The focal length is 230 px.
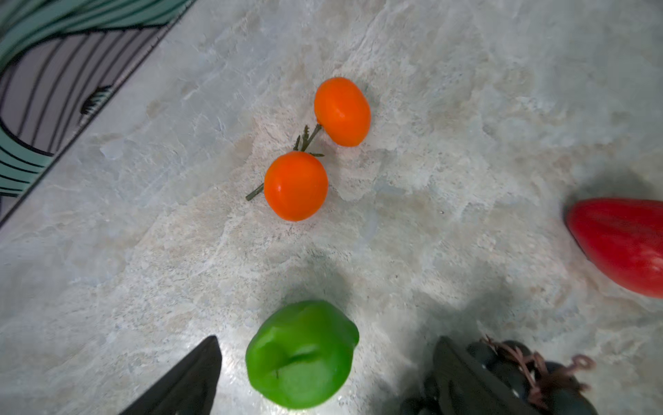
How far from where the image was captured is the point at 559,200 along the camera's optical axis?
19.1 cm

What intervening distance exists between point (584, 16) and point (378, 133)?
8.64 inches

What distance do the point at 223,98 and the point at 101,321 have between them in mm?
183

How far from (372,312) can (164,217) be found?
172mm

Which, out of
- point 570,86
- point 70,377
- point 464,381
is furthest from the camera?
point 570,86

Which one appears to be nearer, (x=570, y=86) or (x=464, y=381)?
(x=464, y=381)

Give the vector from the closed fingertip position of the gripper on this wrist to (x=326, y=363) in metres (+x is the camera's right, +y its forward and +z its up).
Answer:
(-0.001, 0.032, -0.028)

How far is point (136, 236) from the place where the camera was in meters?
0.177

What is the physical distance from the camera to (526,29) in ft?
0.680

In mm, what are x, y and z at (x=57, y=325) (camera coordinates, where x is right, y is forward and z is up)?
(-197, 169, -77)

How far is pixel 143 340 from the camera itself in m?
0.169

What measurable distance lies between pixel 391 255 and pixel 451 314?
6.1 cm

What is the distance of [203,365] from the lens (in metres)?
0.081

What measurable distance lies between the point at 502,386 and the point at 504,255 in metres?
0.150

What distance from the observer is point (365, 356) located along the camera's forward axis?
170mm

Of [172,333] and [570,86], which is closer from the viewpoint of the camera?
[172,333]

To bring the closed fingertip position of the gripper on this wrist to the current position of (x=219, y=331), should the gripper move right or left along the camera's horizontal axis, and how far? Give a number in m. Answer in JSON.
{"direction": "left", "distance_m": 0.079}

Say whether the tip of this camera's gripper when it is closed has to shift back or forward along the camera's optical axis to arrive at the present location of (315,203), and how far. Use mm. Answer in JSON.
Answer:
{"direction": "forward", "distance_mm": 64}

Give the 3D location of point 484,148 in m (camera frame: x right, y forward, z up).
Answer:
(0.132, 0.194, 0.049)

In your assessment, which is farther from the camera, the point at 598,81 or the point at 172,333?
the point at 598,81

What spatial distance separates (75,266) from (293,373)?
18.3 centimetres

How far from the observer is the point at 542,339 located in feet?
0.590

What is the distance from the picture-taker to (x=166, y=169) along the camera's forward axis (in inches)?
7.22

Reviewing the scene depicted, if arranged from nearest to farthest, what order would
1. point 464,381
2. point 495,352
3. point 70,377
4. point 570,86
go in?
1. point 464,381
2. point 495,352
3. point 70,377
4. point 570,86

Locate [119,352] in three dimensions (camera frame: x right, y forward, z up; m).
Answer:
(-0.150, 0.168, -0.095)

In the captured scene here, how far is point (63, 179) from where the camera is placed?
0.595 feet

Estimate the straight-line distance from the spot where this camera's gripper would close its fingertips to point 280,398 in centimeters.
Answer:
6.1
